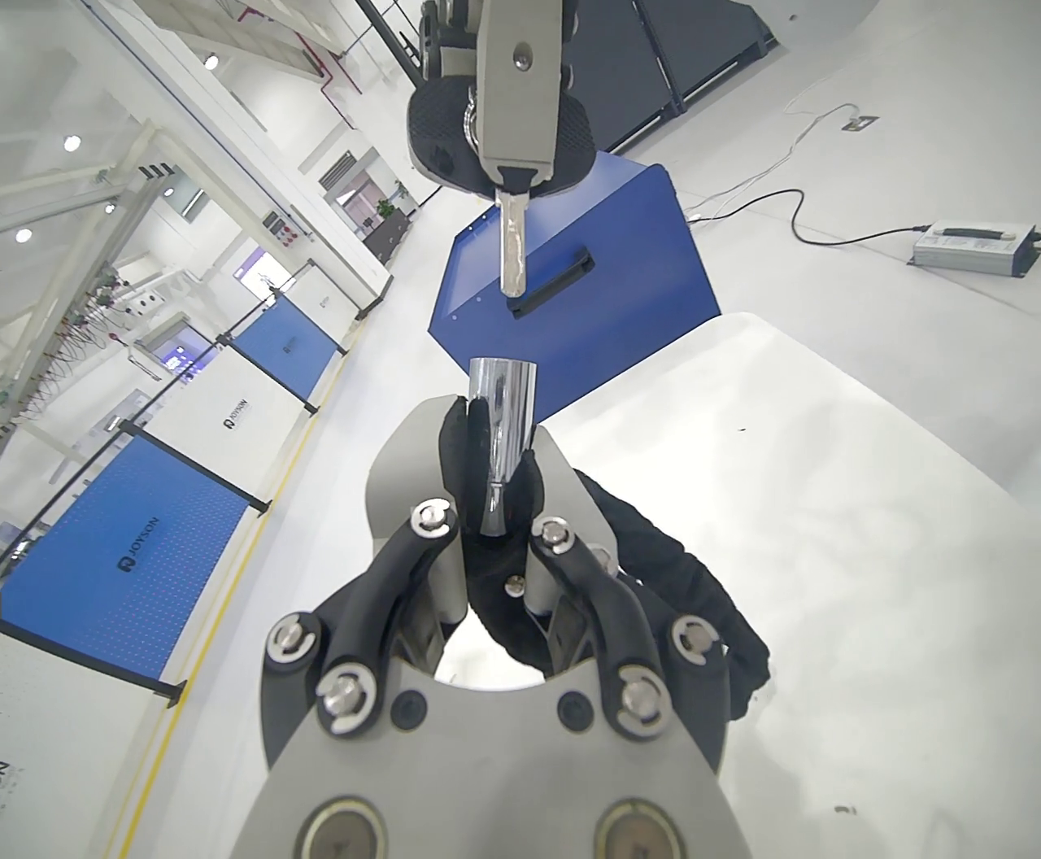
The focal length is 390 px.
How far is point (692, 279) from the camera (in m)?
0.589
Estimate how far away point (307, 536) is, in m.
2.426
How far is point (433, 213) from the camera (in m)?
6.978
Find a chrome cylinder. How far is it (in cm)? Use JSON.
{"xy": [504, 383], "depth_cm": 11.4}
